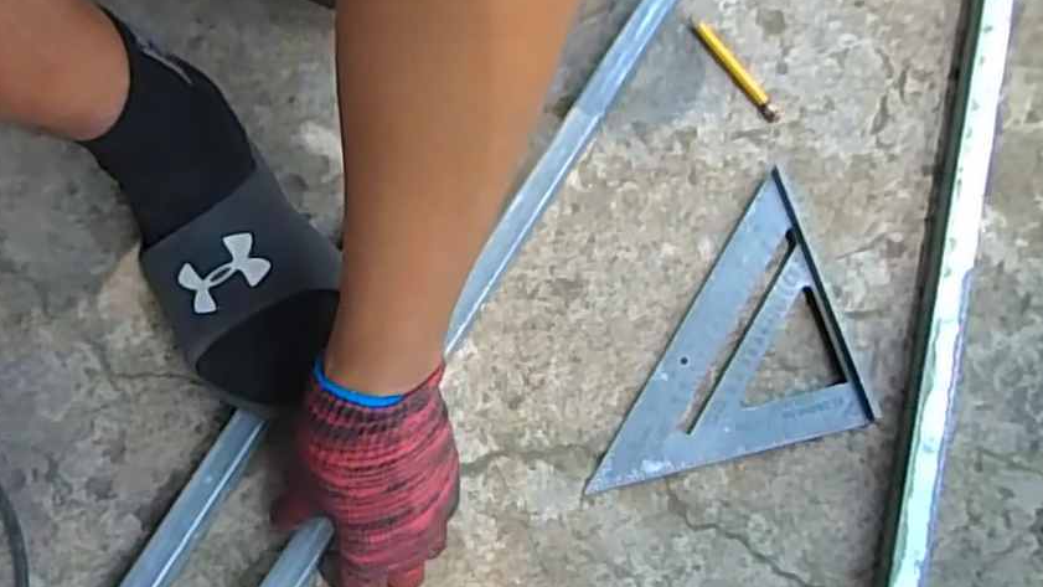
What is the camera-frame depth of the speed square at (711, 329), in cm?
53.2
